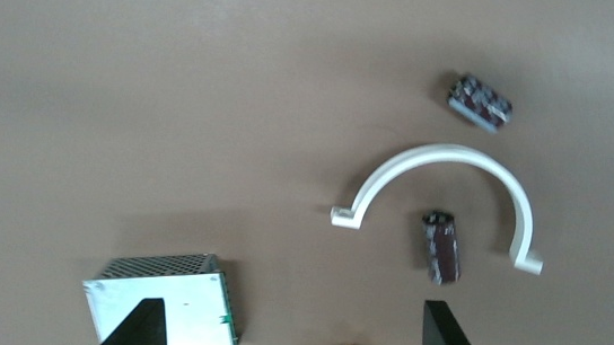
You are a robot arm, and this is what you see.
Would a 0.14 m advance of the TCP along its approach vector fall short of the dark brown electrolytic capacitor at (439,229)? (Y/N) Y.
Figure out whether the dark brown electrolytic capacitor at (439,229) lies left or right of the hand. right
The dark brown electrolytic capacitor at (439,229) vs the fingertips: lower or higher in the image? Higher.
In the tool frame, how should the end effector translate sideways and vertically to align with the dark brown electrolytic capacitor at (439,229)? 0.115 m right, 0.021 m down.
